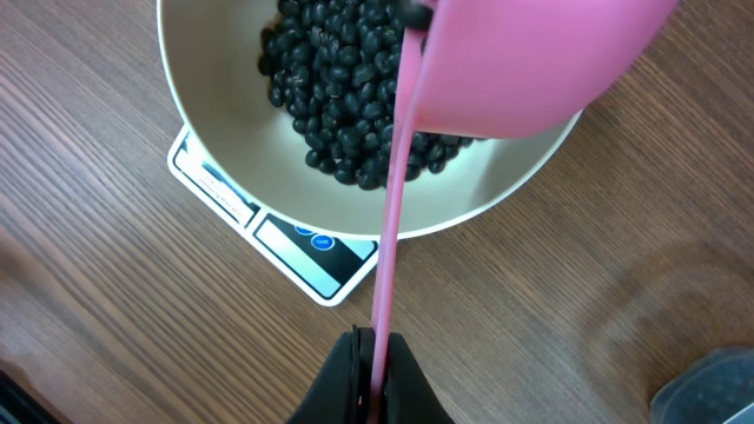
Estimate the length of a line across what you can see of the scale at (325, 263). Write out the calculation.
Real span ≈ 15.1 cm
Edge pixels: (168, 162), (360, 281)
Span in pixels = sqrt((360 - 168)^2 + (281 - 162)^2) = 226 px
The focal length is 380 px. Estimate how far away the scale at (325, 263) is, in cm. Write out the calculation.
Depth = focal length * real span / span in pixels = 380 * 15.1 / 226 = 25.4 cm
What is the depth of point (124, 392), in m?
0.314
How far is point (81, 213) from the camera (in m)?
0.292
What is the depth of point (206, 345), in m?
0.293
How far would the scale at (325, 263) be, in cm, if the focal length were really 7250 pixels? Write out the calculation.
Depth = focal length * real span / span in pixels = 7250 * 15.1 / 226 = 484.4 cm
